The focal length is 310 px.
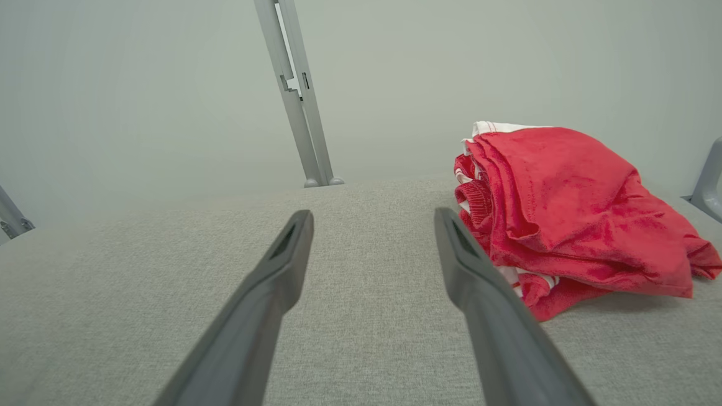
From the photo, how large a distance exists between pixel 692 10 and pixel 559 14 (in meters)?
0.262

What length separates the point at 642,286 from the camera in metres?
0.200

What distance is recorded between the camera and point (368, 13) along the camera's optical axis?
0.588 metres

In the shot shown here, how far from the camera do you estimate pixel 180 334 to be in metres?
0.262

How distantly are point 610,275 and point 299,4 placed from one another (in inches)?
25.99

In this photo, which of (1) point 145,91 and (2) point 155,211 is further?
(1) point 145,91

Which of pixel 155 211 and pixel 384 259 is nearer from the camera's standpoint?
pixel 384 259

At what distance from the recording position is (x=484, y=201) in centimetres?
26.7

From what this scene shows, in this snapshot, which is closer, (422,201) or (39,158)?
(422,201)

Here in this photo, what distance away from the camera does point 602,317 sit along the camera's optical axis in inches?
8.64

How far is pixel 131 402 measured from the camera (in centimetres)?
22.0

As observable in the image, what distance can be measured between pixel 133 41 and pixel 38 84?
1.057ft

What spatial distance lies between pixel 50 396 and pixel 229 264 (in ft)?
0.560

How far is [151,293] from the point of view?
1.021 ft

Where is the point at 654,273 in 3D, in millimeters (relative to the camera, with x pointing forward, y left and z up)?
(192, -192, -46)

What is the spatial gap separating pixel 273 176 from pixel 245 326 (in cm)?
78.6

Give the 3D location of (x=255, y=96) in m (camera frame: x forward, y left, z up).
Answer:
(0.706, 0.247, 0.250)

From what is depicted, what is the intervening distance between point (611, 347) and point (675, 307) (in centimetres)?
7.1

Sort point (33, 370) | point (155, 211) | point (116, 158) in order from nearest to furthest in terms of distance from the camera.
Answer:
point (33, 370) → point (155, 211) → point (116, 158)

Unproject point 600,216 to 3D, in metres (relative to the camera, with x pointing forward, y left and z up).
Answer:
(0.220, -0.176, -0.010)

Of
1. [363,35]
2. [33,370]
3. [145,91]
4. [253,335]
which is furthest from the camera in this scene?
[145,91]

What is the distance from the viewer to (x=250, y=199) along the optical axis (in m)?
0.472

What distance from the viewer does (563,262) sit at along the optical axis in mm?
212
